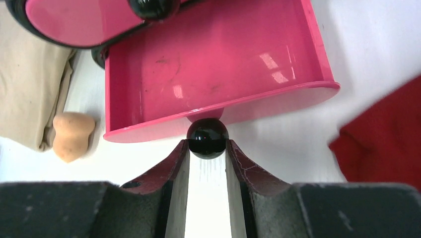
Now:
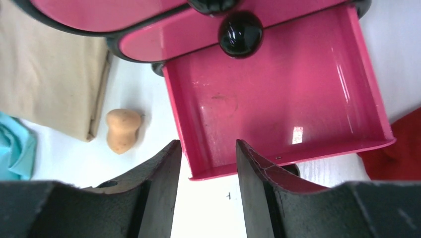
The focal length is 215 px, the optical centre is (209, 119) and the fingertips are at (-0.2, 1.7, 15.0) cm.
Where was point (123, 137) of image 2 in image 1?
[68, 140]
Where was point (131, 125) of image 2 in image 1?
[80, 127]
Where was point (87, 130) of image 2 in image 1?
[40, 137]
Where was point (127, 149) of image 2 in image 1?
[75, 156]
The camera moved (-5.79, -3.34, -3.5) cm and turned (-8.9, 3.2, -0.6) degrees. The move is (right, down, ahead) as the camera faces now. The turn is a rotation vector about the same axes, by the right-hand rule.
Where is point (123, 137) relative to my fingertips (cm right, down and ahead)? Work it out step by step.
Match in image 1: (68, 140)
Lens distortion: small
Corrected for the turn = (68, 140) rotated by (8.9, -3.2, 0.6) degrees = (51, 105)
Shift in x = 51 - 123 = -72 px
Pixels from centre = 51 - 209 = -158 px
Depth = (focal length · move right - pixels from centre · move ahead) / shift = (215 · (-5.79) - (-158) · (-3.5)) / (-72) = (-1244.85 - 553) / (-72) = -1797.85 / (-72) = 25.0 cm
Right of the camera = (x - centre x) · depth / focal length = (123 - 209) · 25.0 / 215 = -10.0 cm
Down from the camera = (y - centre y) · depth / focal length = (137 - 119) · 25.0 / 215 = 2.1 cm
From the fingertips = (right, down, depth) - fingertips = (-10.0, 2.1, 25.0) - (-0.2, 1.7, 15.0) = (-9.8, 0.4, 10.0) cm
Between the fingers? no
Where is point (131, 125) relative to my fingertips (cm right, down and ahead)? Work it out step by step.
Match in image 1: (80, 127)
Lens distortion: small
Corrected for the turn = (80, 127) rotated by (8.9, -3.2, 0.6) degrees = (62, 92)
Shift in x = 62 - 131 = -69 px
Pixels from centre = 62 - 209 = -147 px
Depth = (focal length · move right - pixels from centre · move ahead) / shift = (215 · (-5.79) - (-147) · (-3.5)) / (-69) = (-1244.85 - 514.5) / (-69) = -1759.35 / (-69) = 25.5 cm
Right of the camera = (x - centre x) · depth / focal length = (131 - 209) · 25.5 / 215 = -9.3 cm
Down from the camera = (y - centre y) · depth / focal length = (125 - 119) · 25.5 / 215 = 0.7 cm
From the fingertips = (right, down, depth) - fingertips = (-9.3, 0.7, 25.5) - (-0.2, 1.7, 15.0) = (-9.1, -1.0, 10.5) cm
Between the fingers? no
